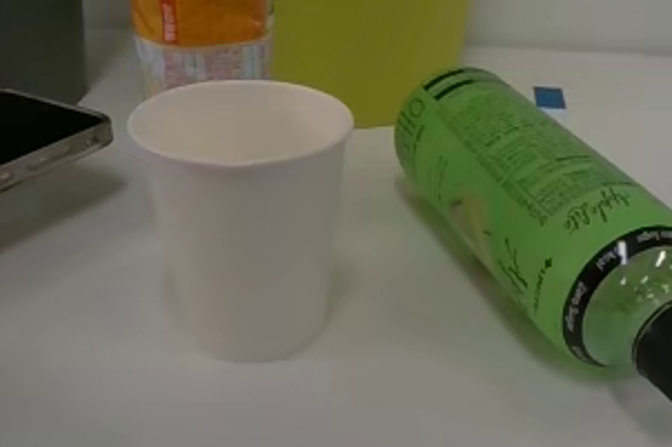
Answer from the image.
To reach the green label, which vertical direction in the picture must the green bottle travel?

Up.

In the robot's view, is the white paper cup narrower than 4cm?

No.

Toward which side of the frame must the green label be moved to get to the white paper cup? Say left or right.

Left.

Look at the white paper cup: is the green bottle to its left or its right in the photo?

Right.

